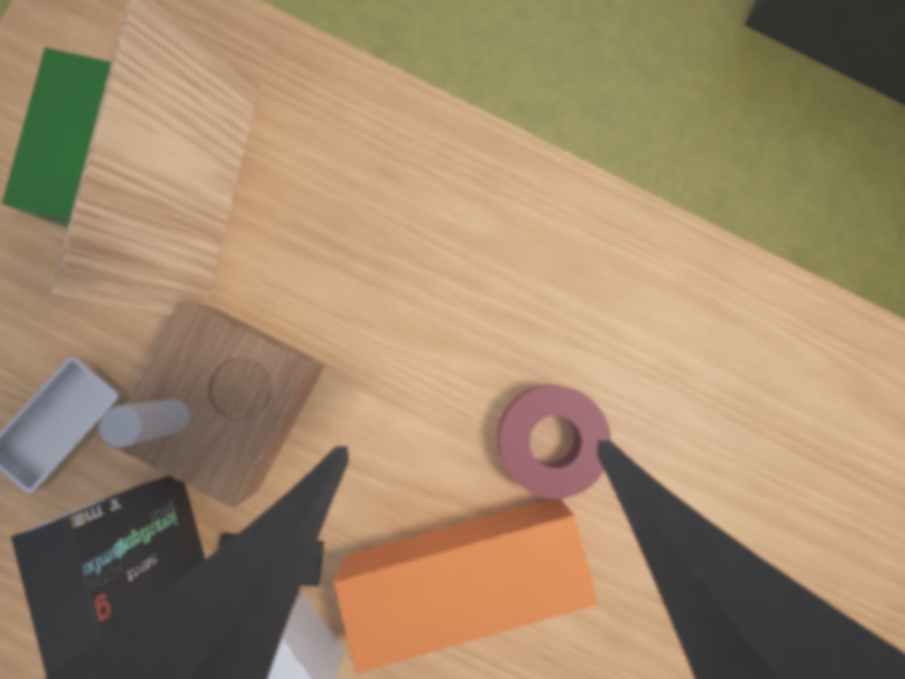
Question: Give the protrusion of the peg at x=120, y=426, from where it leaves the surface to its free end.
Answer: 0.041 meters

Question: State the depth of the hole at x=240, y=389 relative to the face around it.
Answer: 0.005 meters

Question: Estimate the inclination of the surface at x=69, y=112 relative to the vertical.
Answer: 90°

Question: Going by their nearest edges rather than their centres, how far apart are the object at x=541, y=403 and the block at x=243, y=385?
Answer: 0.117 meters

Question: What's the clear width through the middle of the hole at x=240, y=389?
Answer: 0.036 meters

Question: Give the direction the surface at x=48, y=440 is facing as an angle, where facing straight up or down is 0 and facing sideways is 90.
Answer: 0°

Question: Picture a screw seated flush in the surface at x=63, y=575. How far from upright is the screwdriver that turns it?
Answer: 0°

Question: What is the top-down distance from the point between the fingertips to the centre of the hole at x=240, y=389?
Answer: 0.123 meters

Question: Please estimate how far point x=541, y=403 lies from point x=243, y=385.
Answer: 0.175 meters

